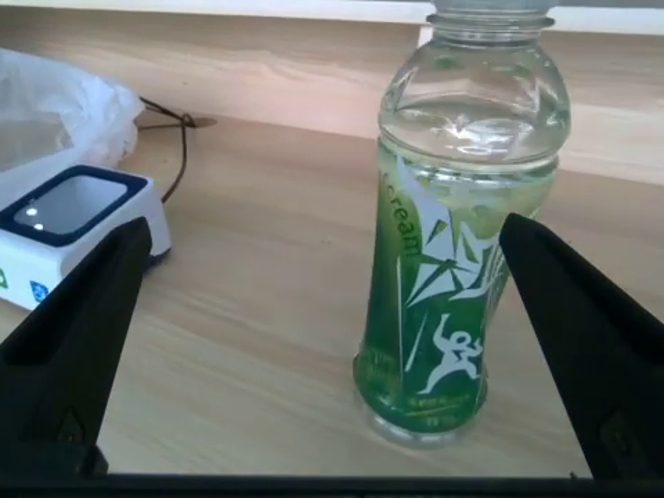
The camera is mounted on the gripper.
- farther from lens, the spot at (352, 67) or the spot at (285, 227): spot at (352, 67)
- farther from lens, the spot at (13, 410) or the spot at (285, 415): spot at (285, 415)
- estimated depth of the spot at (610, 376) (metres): 0.088
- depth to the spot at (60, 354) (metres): 0.075
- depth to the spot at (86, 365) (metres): 0.082
